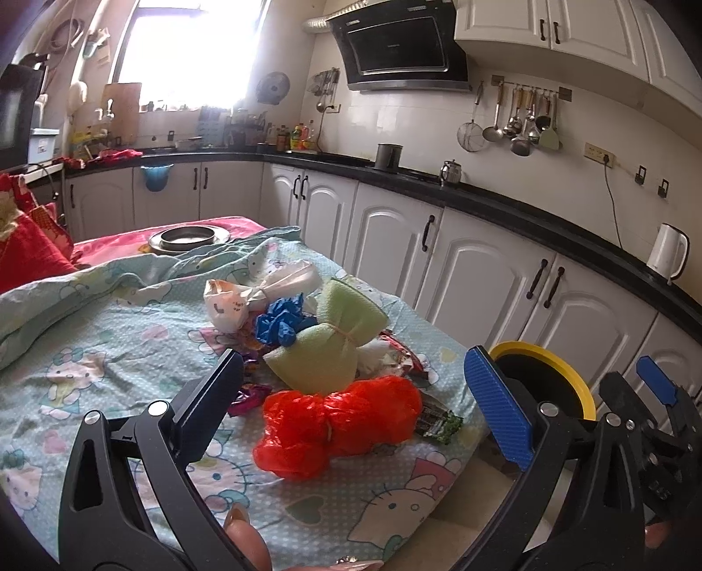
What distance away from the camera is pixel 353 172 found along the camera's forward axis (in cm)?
105.6

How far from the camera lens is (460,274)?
2.755 ft

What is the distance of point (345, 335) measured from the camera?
275 millimetres

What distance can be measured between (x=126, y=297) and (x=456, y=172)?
1356 mm

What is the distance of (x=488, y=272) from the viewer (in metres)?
0.769

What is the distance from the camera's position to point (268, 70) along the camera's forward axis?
167.6 centimetres

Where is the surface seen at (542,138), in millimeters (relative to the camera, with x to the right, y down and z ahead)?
(866, -635, 862)

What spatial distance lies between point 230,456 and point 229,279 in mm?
296

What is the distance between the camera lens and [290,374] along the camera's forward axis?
0.242 meters

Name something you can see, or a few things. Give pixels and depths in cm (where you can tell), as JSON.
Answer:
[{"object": "tied red plastic bag", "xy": [338, 422], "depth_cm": 17.3}, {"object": "metal dish", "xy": [189, 240]}, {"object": "white knotted bag", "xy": [237, 303], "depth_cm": 29.5}, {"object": "cartoon-print cloth", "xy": [110, 352]}, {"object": "crumpled blue glove", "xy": [281, 321], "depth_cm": 26.1}]

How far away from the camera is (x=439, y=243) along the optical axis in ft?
2.872

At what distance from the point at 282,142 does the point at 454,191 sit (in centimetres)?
163.9

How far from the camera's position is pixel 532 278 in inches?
26.22

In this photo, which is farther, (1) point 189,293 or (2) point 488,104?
(2) point 488,104

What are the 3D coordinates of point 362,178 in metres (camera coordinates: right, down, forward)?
(0.049, -0.408, 1.037)

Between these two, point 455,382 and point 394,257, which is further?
point 394,257

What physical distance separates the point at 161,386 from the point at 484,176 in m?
1.468

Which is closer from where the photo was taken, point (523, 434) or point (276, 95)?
point (523, 434)
